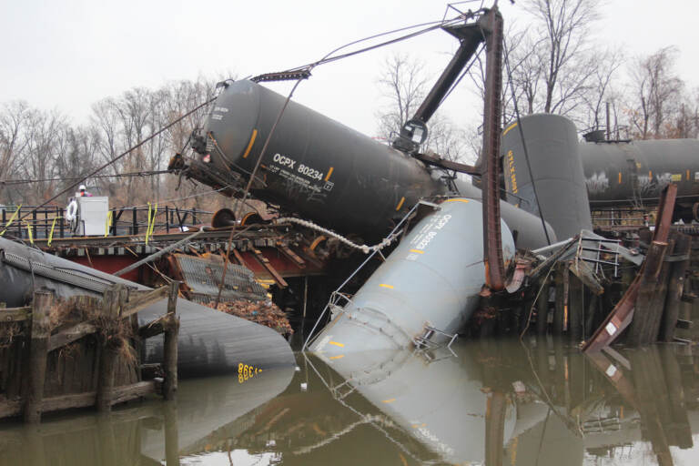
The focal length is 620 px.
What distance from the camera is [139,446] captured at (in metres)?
6.47

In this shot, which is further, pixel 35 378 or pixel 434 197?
pixel 434 197

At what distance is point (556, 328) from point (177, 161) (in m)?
8.94

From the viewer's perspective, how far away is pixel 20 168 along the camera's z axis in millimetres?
66312

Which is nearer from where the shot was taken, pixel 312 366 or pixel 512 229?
pixel 312 366

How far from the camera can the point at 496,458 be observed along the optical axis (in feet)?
20.3

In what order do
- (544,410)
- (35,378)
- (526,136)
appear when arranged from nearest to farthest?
1. (35,378)
2. (544,410)
3. (526,136)

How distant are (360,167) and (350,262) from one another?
2.64 metres

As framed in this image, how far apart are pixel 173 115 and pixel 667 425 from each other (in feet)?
165

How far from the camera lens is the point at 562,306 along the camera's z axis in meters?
13.2

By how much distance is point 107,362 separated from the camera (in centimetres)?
727

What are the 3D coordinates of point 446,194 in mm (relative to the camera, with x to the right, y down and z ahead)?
(2481, -990, 15898)

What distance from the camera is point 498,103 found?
12234 millimetres

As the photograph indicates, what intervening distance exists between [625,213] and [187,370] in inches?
1145

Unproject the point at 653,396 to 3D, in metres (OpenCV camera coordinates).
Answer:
(4.14, 2.23, 8.48)

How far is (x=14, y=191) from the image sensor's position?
60719 mm

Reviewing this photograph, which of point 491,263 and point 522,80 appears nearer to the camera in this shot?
point 491,263

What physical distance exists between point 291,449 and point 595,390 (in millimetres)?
4765

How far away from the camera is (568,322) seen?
13492 mm

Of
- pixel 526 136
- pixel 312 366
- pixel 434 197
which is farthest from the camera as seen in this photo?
pixel 526 136

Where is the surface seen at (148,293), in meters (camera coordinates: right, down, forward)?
(-2.49, 0.75, 7.70)

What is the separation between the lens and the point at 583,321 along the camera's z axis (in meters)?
13.0

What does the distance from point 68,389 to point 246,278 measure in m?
5.74
